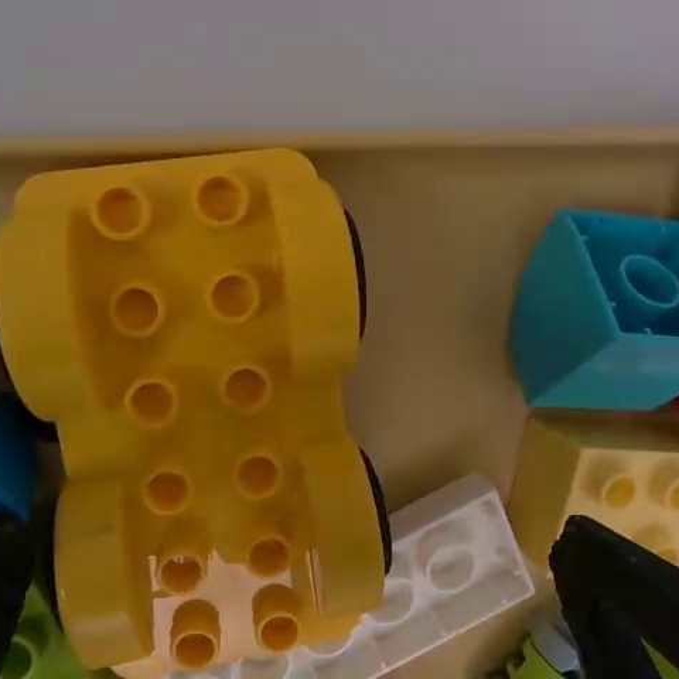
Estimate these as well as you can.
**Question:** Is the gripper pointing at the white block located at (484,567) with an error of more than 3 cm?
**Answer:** Yes

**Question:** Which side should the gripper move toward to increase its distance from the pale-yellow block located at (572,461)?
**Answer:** left

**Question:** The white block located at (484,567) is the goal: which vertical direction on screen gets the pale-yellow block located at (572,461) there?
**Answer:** down

